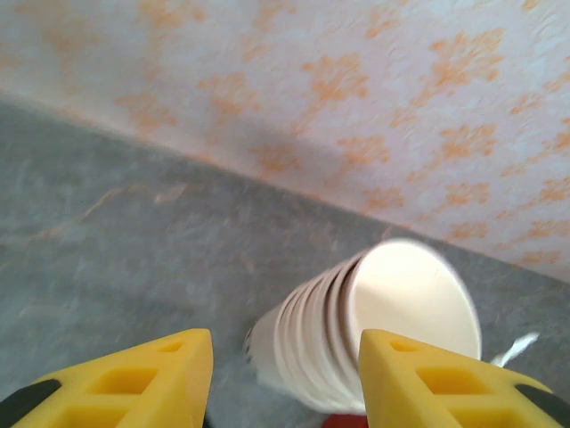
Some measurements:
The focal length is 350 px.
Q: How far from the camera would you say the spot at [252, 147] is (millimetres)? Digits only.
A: 374
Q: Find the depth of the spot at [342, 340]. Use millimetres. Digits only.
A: 180
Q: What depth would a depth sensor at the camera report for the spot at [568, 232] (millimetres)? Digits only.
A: 444
